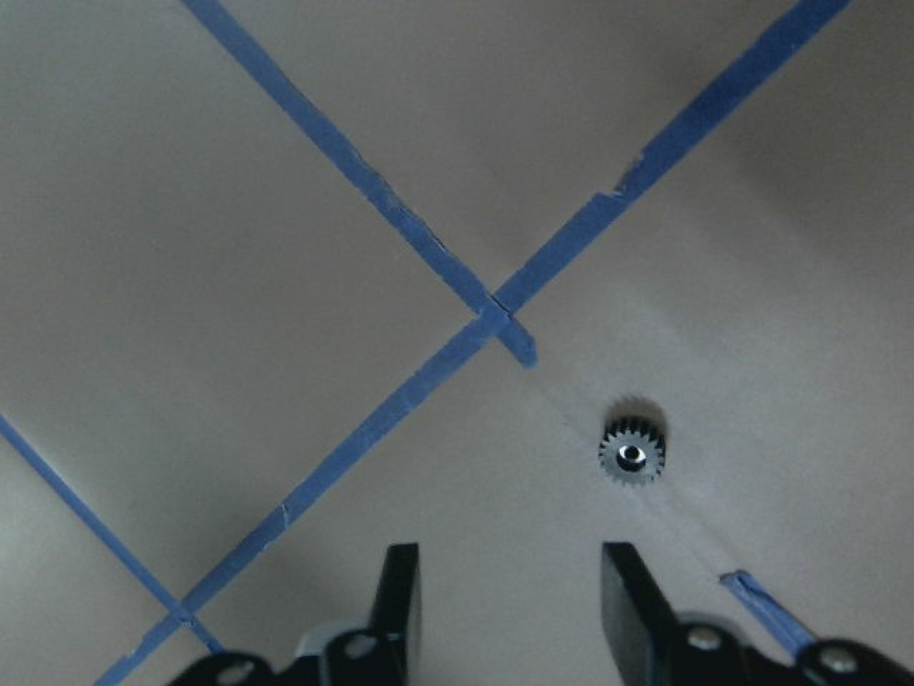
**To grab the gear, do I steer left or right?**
right

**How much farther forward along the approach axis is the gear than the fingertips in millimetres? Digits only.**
71

